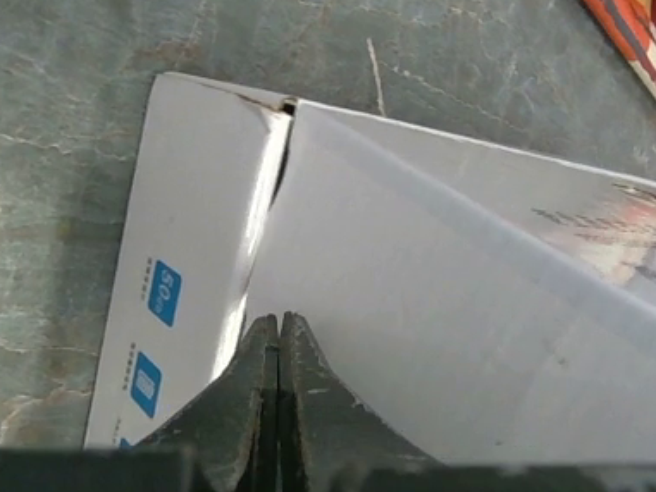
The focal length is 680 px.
> Please compute the straight-line distance between the point at x=414, y=324 and the point at x=266, y=104. Report lengths in centimetres.
6.5 centimetres
> Which is closer to the camera if you compare the point at x=572, y=449 and the point at x=16, y=97?
The point at x=572, y=449
> Calculate the distance from the point at x=16, y=97 to the point at x=572, y=449. Report lengths in centimetres.
15.5 centimetres
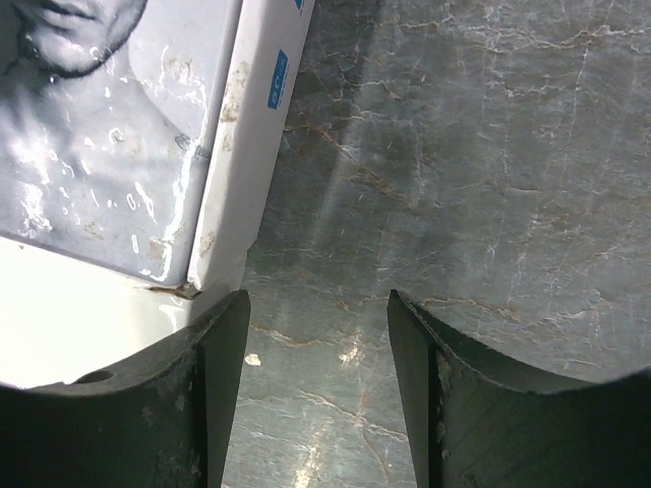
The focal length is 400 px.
> Please compute the straight-line distance between the point at x=604, y=66 and the point at x=605, y=78. Report lengths in centimetres.
0.4 centimetres
> Which is closer to the camera if you compare the point at x=494, y=73 and the point at x=111, y=63?
The point at x=111, y=63
> Calculate the distance from the point at x=67, y=78 to the point at x=579, y=266. Report lengths in centimetres.
18.0 centimetres
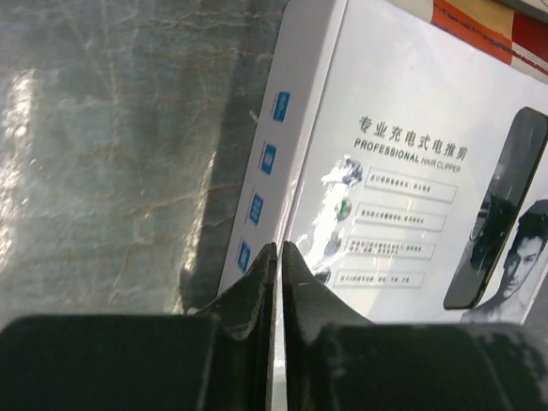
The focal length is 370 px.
> Please compute the straight-line distance between the point at x=473, y=246 and the point at x=189, y=197. Report lengths in centimetres.
19.8 centimetres
> Which is closer to the camera if you compare the point at x=473, y=246 and the point at x=386, y=240?
The point at x=386, y=240
> Calculate the distance from the point at x=330, y=174 to the point at x=352, y=295. Report lengths in centimetres.
8.1 centimetres
